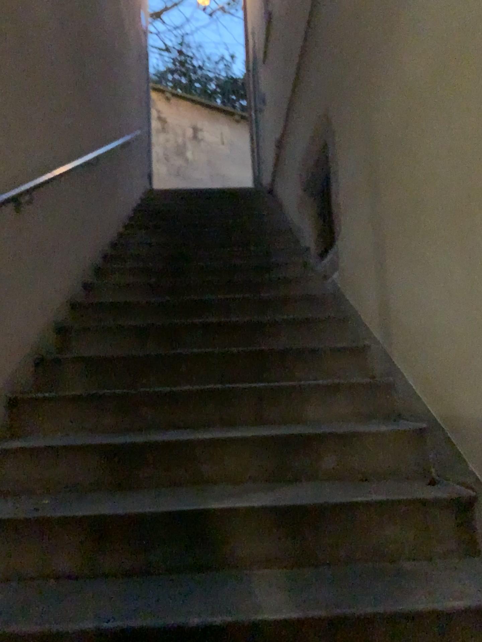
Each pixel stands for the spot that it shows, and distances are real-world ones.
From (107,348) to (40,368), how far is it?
0.34 meters

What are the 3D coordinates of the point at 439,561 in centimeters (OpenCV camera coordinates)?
(57, 71, 154)

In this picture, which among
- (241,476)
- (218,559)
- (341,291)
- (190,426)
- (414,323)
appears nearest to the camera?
(218,559)

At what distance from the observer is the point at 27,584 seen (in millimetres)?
1458

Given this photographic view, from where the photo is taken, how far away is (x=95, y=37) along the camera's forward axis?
3.90 m

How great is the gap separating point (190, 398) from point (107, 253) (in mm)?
2338

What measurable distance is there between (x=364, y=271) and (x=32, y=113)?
1862 mm

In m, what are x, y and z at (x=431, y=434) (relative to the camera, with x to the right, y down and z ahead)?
(0.69, 0.43, 1.92)

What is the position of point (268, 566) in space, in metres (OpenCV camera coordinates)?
(0.08, 0.72, 1.53)

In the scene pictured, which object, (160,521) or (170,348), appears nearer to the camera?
(160,521)

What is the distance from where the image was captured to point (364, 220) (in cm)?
263

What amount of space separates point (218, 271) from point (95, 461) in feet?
7.20

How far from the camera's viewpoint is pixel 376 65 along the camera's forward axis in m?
2.26

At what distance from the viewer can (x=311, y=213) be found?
14.1ft

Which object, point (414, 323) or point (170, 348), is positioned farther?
point (170, 348)

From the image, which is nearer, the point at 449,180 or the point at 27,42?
the point at 449,180

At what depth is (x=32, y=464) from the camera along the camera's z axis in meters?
1.94

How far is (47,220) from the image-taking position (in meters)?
2.81

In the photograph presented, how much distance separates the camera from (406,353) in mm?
2043

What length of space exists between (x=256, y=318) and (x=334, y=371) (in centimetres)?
74

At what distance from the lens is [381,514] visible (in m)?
1.60

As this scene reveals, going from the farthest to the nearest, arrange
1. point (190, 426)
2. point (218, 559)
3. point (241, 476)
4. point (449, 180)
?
1. point (190, 426)
2. point (241, 476)
3. point (449, 180)
4. point (218, 559)

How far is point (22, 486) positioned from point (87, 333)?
1.19 m
